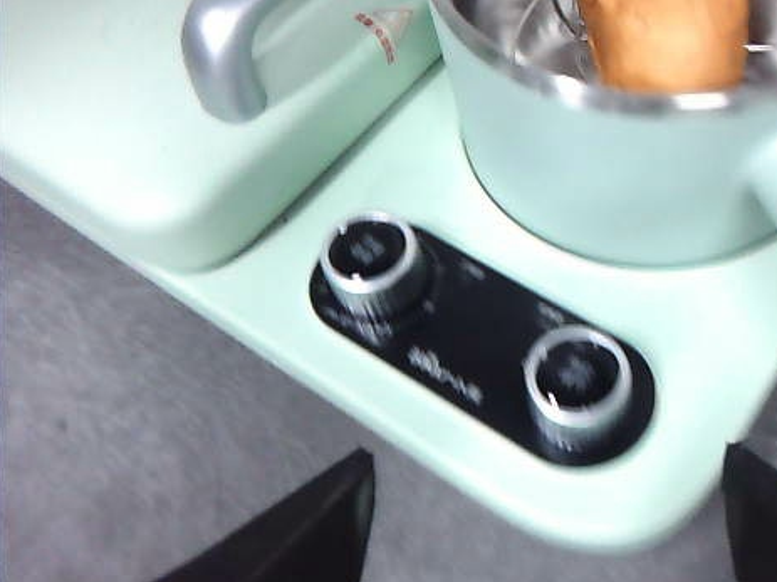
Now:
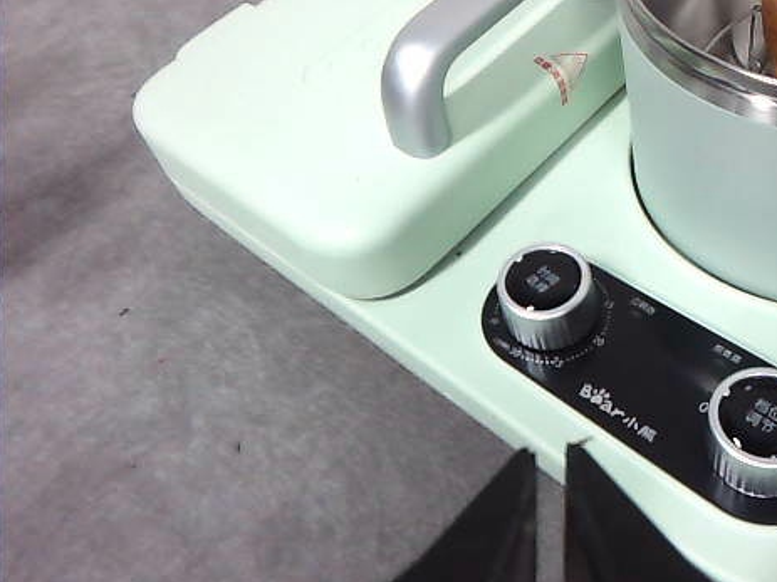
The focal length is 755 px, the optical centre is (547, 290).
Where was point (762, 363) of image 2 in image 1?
[579, 321]
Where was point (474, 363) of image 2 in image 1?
[302, 334]
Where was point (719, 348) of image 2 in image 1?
[542, 307]
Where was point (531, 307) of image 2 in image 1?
[357, 278]
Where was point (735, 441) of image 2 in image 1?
[550, 397]
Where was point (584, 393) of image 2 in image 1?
[414, 356]
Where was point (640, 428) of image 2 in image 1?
[466, 388]
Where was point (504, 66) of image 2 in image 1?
[322, 22]
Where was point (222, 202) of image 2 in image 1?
[19, 169]
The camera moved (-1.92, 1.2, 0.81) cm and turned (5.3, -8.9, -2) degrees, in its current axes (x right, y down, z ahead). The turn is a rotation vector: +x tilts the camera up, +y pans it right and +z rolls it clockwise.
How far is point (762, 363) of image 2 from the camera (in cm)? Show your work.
Match in image 1: (579, 321)
Lens distortion: small
With the camera's turn undone = (579, 321) rotated by (-5.3, 8.9, 2) degrees = (697, 396)
Disparity in x = 697 - 762 = -65 px
Pixels from centre = 697 - 547 = 150 px
Depth = (focal length × move right - pixels from centre × move ahead) / disparity = (755 × (-1.92) - 150 × 0.81) / (-65) = (-1449.6 - 121.5) / (-65) = -1571.1 / (-65) = 24.2 cm
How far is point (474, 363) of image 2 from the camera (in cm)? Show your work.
Match in image 1: (302, 334)
Lens distortion: small
With the camera's turn undone = (302, 334) rotated by (-5.3, 8.9, 2) degrees = (422, 395)
Disparity in x = 422 - 474 = -52 px
Pixels from centre = 422 - 547 = -125 px
Depth = (focal length × move right - pixels from centre × move ahead) / disparity = (755 × (-1.92) - (-125) × 0.81) / (-52) = (-1449.6 - (-101.25)) / (-52) = -1348.35 / (-52) = 25.9 cm
